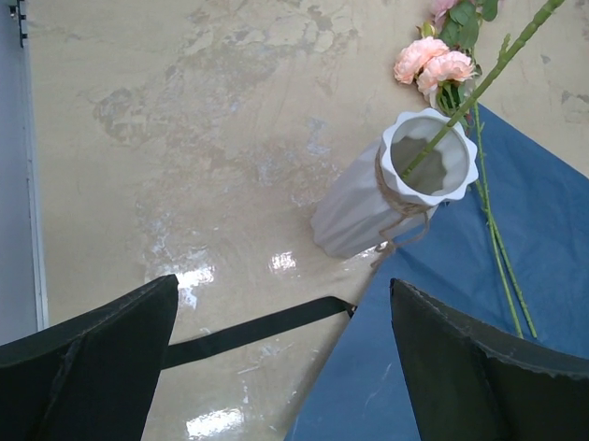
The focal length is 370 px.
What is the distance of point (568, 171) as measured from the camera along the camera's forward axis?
0.542 metres

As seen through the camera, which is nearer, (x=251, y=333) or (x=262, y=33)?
(x=251, y=333)

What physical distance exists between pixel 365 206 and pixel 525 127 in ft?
1.380

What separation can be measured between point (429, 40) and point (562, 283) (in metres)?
0.387

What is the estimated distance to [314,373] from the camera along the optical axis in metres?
0.429

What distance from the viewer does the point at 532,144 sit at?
21.44 inches

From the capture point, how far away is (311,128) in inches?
19.78

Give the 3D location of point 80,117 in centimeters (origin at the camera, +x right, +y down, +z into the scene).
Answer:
(-27.0, -13.0, 46.3)

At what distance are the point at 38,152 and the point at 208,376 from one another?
0.338m

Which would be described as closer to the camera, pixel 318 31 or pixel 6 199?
pixel 6 199

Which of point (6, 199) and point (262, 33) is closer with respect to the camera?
point (6, 199)

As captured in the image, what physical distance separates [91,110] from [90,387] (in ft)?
1.544

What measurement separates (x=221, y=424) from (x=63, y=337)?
0.377 metres

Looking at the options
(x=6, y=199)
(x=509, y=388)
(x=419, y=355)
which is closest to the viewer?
(x=509, y=388)

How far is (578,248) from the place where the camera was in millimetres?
511

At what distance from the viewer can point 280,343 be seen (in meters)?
0.432

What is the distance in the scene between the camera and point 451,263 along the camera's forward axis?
0.481m

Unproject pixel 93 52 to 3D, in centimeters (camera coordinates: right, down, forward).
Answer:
(-26.7, -22.2, 48.5)

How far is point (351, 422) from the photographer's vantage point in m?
0.415

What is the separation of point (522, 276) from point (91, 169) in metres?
0.581

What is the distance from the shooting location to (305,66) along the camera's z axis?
52.4 cm

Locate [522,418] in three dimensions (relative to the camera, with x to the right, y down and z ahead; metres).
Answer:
(0.038, 0.033, 0.060)

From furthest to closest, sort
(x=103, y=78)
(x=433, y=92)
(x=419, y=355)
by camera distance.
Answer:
(x=433, y=92), (x=103, y=78), (x=419, y=355)
